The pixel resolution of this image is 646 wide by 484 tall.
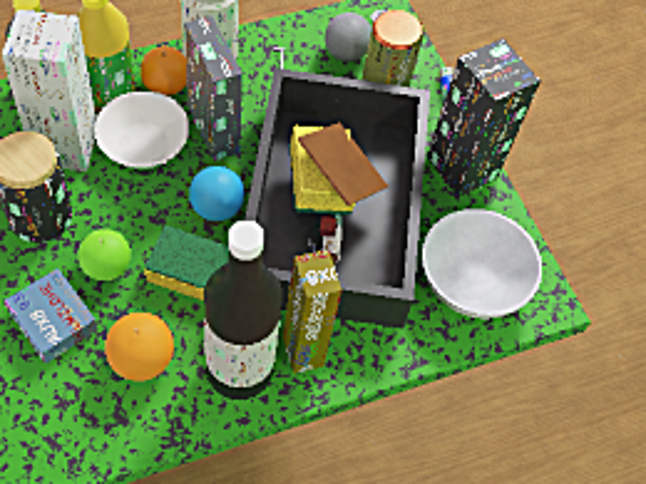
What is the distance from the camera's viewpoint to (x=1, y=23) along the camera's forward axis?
2166mm

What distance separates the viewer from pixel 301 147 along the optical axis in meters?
1.15

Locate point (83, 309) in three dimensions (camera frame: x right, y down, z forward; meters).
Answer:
(-0.270, 0.075, 1.080)

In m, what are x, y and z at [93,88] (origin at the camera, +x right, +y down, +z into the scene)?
(-0.292, -0.196, 1.207)

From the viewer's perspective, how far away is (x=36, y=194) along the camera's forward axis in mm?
1057

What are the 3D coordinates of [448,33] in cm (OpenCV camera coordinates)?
(29.6, -49.4, 227.2)

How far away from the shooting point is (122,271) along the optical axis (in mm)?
1114

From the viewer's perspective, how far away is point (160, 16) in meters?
2.22

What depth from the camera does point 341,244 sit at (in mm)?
1185

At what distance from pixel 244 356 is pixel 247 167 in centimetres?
33.6

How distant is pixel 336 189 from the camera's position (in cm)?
109.8

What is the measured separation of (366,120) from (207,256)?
0.30 meters

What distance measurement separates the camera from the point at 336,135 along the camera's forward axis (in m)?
1.17

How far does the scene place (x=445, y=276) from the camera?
117.4 cm
